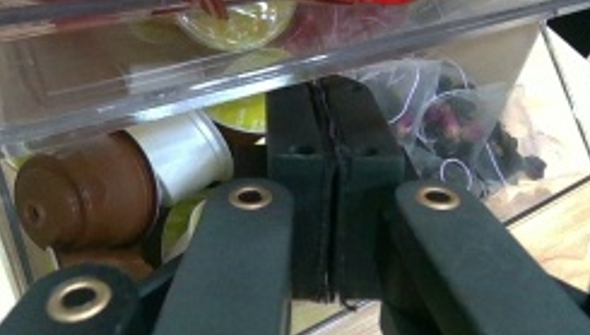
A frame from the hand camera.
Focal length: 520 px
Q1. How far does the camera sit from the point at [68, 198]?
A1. 17.3cm

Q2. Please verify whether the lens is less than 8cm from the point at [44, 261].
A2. no

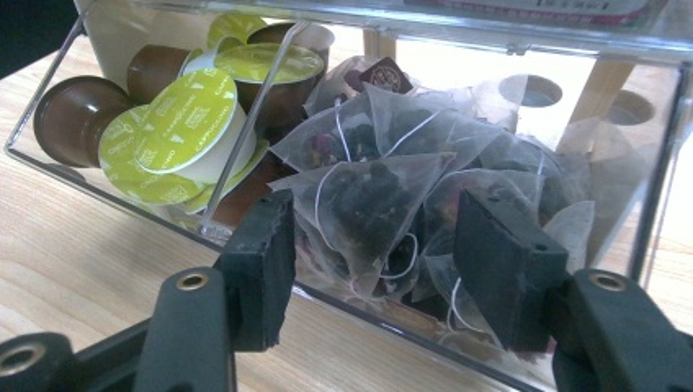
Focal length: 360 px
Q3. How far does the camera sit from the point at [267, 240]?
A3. 7.0cm

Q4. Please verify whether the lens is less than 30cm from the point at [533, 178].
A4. yes

